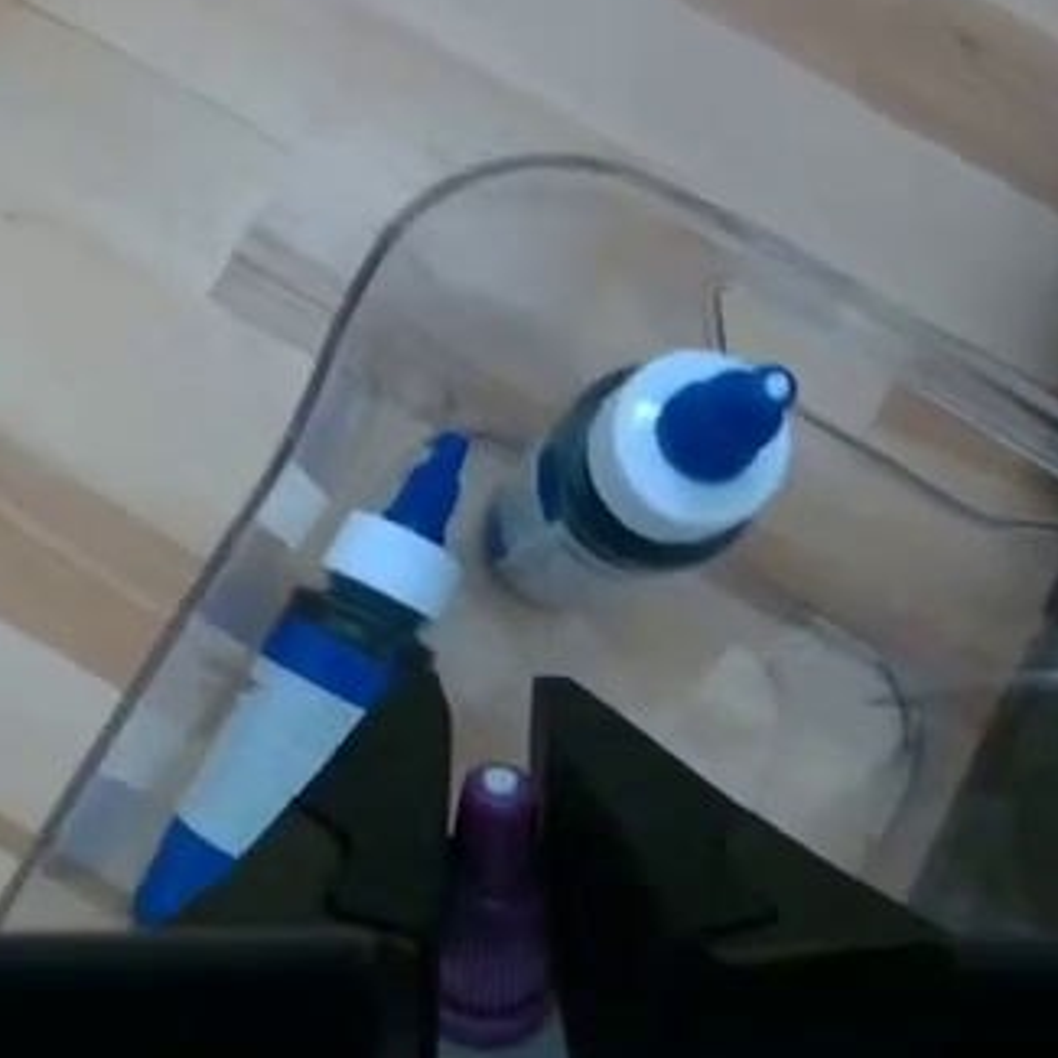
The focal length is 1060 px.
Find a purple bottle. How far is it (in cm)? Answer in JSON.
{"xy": [493, 958], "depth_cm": 8.7}
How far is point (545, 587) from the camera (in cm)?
23.3
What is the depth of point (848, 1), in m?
0.278
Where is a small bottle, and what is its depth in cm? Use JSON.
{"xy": [652, 473], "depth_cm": 15.8}
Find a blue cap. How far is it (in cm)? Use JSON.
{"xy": [724, 415], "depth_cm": 15.2}
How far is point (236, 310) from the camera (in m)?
0.257
